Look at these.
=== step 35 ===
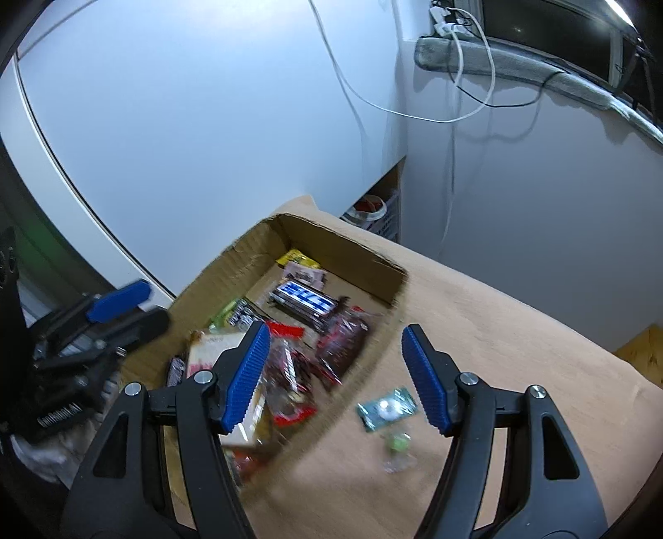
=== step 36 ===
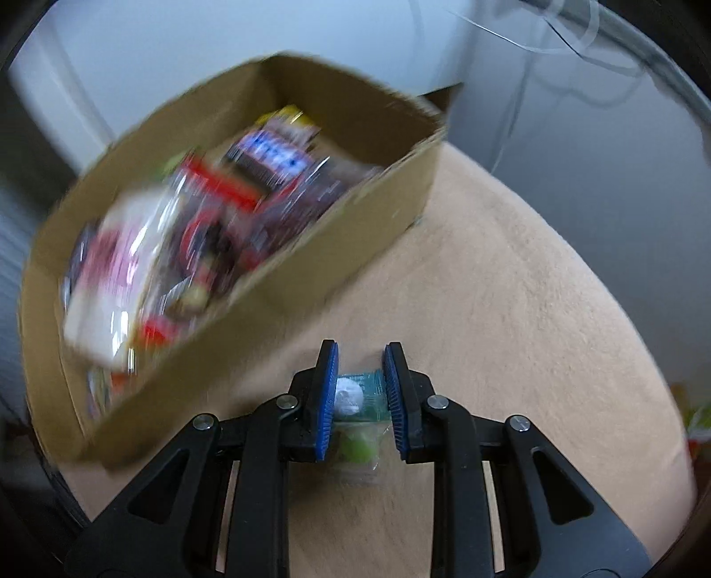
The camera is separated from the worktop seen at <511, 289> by 5.5 inches.
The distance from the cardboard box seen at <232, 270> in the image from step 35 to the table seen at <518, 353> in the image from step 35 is 11.8 inches.
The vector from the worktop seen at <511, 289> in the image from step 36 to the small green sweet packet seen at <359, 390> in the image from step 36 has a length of 4.0 inches.
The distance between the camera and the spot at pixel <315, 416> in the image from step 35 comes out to 5.3 inches.
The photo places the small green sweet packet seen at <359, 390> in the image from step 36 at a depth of 4.1 inches.
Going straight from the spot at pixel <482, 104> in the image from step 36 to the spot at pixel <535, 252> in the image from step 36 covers 20.1 inches.
